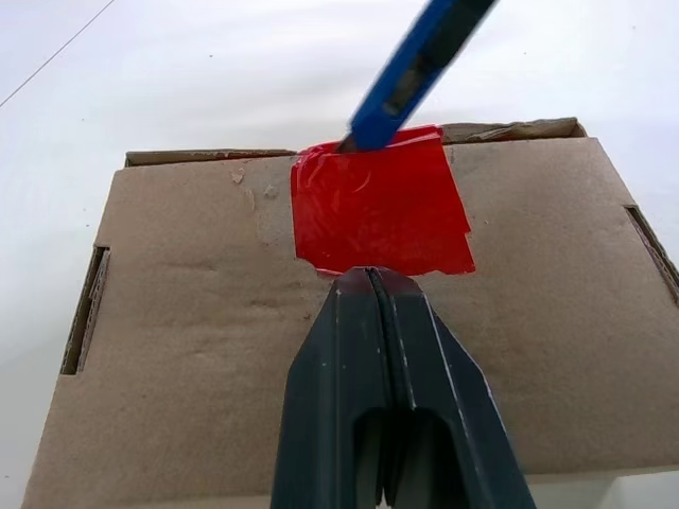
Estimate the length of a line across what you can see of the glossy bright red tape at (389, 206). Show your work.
Real span ≈ 4.5 cm
Edges: (294, 217), (460, 198)
Span in the image = √((460 − 294)² + (217 − 198)²) = 167 px
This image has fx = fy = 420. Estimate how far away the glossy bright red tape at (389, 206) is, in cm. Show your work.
Distance from the camera = focal length × real span ÷ span in the image = 420 × 4.5 ÷ 167 = 11.3 cm
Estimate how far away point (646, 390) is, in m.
0.085
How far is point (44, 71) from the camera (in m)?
0.275
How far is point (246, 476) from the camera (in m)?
0.076
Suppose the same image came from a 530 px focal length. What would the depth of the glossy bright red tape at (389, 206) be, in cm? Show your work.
Distance from the camera = focal length × real span ÷ span in the image = 530 × 4.5 ÷ 167 = 14.3 cm
